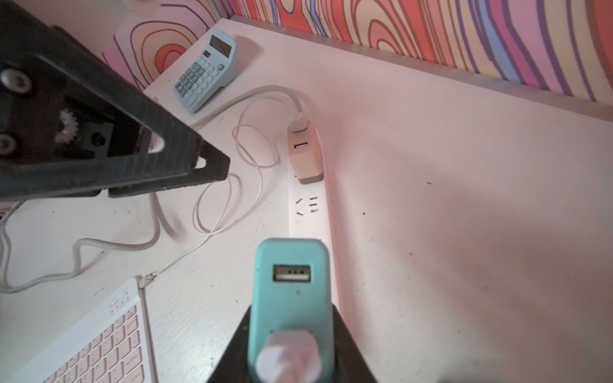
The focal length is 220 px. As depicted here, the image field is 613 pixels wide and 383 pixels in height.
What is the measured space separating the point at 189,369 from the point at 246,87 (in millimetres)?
385

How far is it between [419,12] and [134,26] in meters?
0.600

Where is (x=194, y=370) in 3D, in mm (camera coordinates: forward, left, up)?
(204, 108, -162)

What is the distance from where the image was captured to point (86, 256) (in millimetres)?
317

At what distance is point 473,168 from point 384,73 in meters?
0.167

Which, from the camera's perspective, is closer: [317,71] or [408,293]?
[408,293]

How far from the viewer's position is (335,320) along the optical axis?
0.082m

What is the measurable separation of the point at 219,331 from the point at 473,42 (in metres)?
0.411

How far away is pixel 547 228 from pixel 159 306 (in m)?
0.377

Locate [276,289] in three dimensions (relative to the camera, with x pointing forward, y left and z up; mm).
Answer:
(75, 11, -31)

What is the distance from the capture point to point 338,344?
0.071m

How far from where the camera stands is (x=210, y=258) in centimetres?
25.4

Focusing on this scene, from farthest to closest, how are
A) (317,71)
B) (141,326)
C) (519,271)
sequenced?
(317,71), (141,326), (519,271)

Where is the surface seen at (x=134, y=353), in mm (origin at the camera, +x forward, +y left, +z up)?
(223, 186, -163)

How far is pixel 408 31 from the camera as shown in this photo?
30.8cm

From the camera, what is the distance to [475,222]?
196mm

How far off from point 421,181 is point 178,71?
564 millimetres

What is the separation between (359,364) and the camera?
64 mm

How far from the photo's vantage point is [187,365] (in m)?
0.208

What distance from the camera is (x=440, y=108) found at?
0.843 feet

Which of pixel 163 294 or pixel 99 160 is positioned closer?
pixel 99 160

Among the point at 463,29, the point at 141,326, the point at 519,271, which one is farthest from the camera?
the point at 463,29

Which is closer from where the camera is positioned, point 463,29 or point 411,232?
point 411,232
